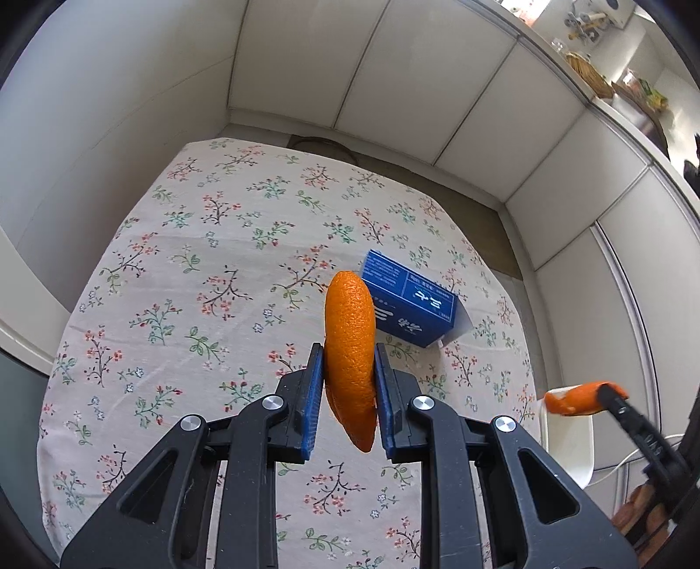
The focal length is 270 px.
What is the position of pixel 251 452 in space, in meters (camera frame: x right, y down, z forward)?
(-0.024, 0.040, 0.053)

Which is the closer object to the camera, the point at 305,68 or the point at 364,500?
the point at 364,500

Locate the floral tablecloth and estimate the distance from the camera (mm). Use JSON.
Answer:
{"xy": [197, 262], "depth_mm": 248}

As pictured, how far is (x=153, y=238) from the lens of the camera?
240 millimetres

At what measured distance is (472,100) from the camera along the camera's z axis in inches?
26.43

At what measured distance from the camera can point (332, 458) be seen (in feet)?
0.674

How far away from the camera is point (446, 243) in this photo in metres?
0.410

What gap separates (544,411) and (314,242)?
0.420 metres

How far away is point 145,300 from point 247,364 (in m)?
0.125

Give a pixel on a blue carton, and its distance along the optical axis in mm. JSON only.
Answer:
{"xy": [409, 301], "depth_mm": 249}

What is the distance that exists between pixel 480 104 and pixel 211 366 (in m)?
0.998

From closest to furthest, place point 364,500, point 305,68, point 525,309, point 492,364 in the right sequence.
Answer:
1. point 364,500
2. point 492,364
3. point 305,68
4. point 525,309

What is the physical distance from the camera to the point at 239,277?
0.258m

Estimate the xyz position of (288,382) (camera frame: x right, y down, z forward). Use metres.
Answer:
(-0.022, 0.034, 0.089)

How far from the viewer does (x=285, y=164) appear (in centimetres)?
35.5

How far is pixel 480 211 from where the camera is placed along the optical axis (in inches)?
40.88

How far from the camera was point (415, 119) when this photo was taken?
0.766 m

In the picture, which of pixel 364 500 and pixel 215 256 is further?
pixel 215 256

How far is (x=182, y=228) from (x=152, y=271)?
62 mm
